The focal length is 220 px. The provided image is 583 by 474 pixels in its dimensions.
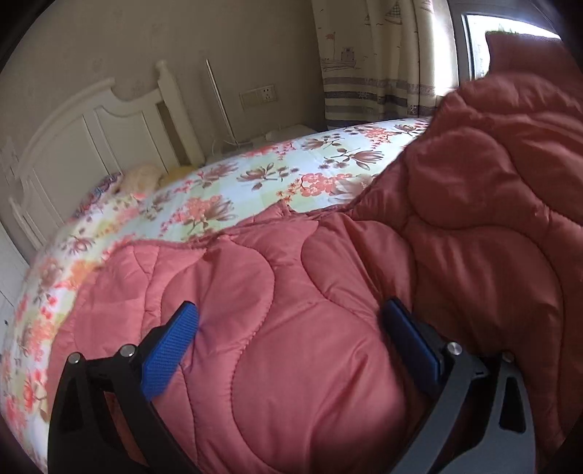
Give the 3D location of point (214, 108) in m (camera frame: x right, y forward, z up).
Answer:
(-0.374, 0.922, 0.640)

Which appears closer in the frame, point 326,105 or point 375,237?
point 375,237

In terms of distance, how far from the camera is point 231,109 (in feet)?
3.119

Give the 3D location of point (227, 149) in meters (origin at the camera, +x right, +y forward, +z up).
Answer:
(-0.303, 0.996, 0.434)

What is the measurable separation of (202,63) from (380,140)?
95.7 cm

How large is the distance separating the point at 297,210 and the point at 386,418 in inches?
8.75

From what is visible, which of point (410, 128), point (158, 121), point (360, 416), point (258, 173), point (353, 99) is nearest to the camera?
point (360, 416)

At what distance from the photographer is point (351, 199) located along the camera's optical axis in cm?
25.1

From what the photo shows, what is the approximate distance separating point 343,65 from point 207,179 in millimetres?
733

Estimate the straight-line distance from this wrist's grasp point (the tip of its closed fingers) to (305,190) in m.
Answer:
0.184

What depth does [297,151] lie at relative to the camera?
387mm

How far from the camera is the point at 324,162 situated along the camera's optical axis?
13.28 inches

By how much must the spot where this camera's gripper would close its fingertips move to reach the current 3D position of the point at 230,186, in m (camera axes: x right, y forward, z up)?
(-0.094, 0.211, 0.120)

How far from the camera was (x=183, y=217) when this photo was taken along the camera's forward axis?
0.305m

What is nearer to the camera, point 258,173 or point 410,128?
point 258,173

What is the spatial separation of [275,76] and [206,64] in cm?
34.6

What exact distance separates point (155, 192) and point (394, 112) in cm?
76.6

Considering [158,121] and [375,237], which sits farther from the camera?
[158,121]

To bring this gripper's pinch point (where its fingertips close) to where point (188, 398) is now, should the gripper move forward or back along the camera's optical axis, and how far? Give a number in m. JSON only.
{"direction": "back", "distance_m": 0.049}

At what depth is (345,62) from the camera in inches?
25.98

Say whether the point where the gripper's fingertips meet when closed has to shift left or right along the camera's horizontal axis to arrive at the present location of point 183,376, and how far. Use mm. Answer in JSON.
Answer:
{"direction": "left", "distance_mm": 54}

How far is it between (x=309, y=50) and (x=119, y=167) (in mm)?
1161

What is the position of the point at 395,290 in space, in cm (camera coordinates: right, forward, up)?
(6.0, 11.7, -2.9)

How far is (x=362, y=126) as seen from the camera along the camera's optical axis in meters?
0.447

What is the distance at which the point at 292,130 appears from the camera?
1.003m

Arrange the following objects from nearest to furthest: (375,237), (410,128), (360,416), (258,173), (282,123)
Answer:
(360,416) → (375,237) → (258,173) → (410,128) → (282,123)

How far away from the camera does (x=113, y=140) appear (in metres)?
0.795
